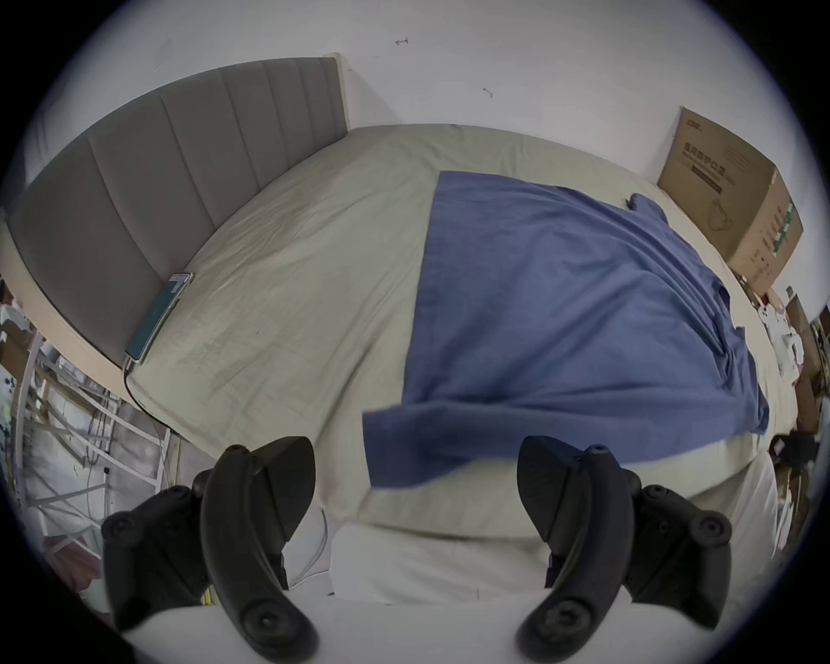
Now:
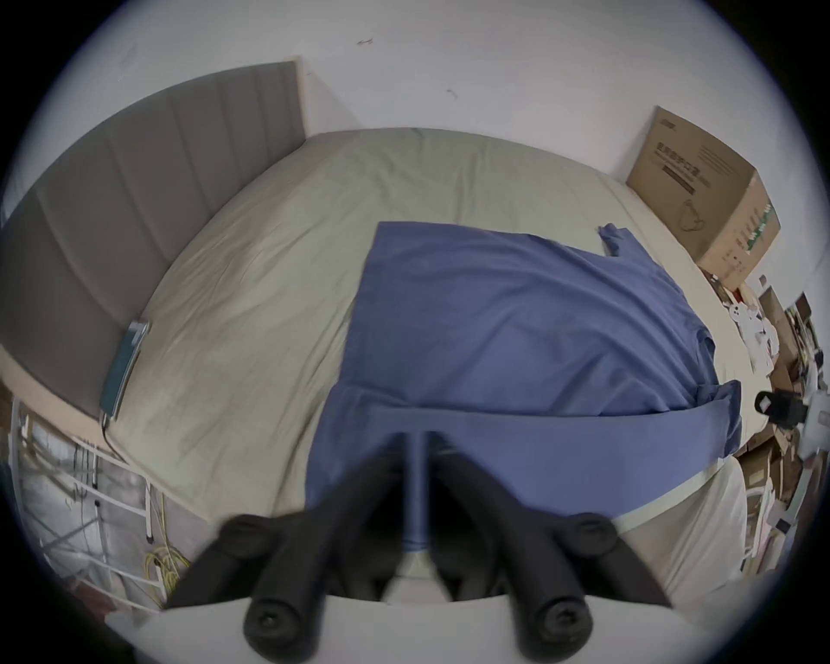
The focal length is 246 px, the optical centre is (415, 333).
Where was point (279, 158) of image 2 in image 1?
[323, 146]
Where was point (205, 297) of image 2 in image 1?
[256, 249]
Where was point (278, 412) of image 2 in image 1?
[334, 342]
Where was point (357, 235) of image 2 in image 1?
[412, 201]
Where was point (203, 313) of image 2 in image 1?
[254, 261]
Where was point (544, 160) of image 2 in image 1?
[577, 157]
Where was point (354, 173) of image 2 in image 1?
[402, 156]
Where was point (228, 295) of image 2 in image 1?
[282, 246]
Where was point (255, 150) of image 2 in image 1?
[301, 135]
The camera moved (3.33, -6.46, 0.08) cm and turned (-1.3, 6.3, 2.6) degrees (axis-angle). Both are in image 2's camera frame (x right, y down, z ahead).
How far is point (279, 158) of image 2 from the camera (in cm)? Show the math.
Same point in image 1: (323, 146)
Lens distortion: too large to triangulate
Depth by eye ≈ 58.5 cm
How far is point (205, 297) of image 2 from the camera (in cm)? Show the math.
Same point in image 1: (256, 249)
Lens distortion: too large to triangulate
Depth by eye ≈ 26.3 cm
